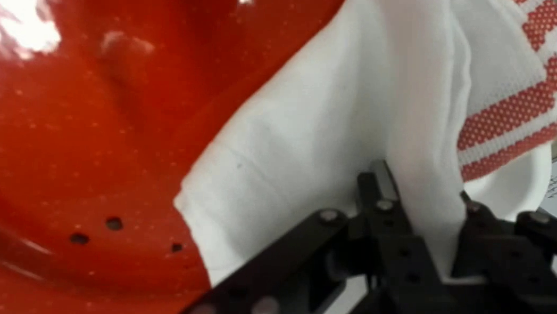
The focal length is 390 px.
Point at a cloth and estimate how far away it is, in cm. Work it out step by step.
Pixel: (424, 84)
Edges: (290, 59), (464, 211)
Size in pixels = sqrt((464 - 290)**2 + (211 - 59)**2) = 231 px
Real size ~ 8.3 cm
Distance from the camera = focal length * real size / size in pixels = 390 * 8.3 / 231 = 14.0 cm
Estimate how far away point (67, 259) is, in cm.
15.3
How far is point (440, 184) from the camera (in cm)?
13.0
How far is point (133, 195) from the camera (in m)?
0.154
